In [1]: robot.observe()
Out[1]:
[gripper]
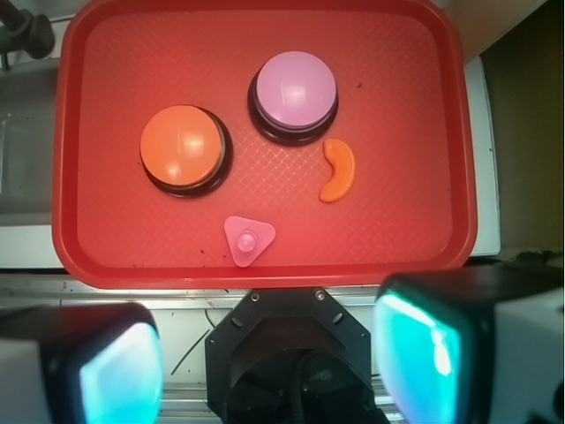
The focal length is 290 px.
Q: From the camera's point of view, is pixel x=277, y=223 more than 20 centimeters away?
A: yes
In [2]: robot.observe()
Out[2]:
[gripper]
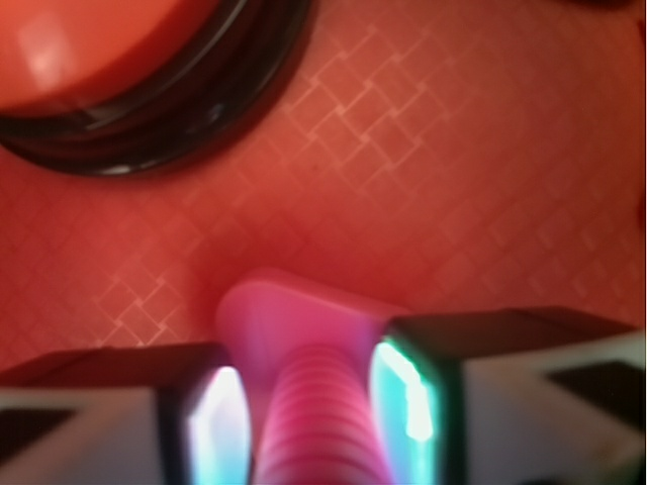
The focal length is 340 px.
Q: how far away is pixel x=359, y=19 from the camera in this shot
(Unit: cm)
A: That's 6.9 centimeters.
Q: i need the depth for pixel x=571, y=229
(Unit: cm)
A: Maybe 7.4 centimeters.
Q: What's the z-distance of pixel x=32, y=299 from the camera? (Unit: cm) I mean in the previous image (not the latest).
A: Approximately 27.1 centimeters.
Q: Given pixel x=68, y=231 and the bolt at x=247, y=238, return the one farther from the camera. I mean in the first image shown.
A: Pixel x=68, y=231 is farther.
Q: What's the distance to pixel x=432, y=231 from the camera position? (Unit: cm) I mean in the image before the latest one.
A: Its depth is about 28.2 centimeters.
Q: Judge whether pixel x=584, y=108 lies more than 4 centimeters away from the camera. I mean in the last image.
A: yes
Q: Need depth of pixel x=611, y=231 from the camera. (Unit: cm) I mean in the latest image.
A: Pixel x=611, y=231 sits about 7.3 centimeters away.
